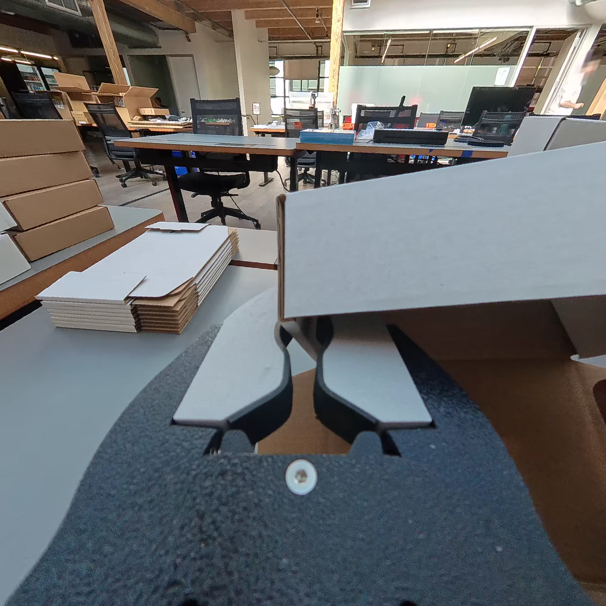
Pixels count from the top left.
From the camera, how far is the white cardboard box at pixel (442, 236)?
76 mm
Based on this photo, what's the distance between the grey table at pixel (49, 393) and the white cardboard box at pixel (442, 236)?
338 mm
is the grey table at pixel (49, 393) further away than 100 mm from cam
yes
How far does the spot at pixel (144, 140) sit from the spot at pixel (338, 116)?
3002 mm
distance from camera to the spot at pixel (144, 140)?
1725 mm
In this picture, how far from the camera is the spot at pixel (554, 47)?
4941 mm
